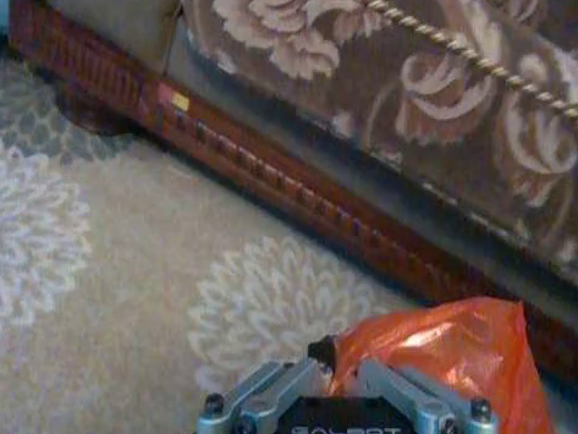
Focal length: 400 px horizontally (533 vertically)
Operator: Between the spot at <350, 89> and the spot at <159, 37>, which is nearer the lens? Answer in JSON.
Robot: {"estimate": "spot at <350, 89>"}
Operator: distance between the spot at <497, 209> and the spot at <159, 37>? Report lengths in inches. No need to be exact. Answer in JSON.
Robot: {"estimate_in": 24}
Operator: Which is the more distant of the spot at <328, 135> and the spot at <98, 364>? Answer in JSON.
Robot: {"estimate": "spot at <328, 135>"}
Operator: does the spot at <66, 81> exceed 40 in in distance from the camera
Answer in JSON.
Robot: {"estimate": false}
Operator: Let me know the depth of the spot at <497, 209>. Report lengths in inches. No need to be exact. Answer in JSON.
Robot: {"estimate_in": 24}
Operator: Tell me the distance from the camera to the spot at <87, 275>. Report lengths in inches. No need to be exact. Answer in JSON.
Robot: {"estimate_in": 25}
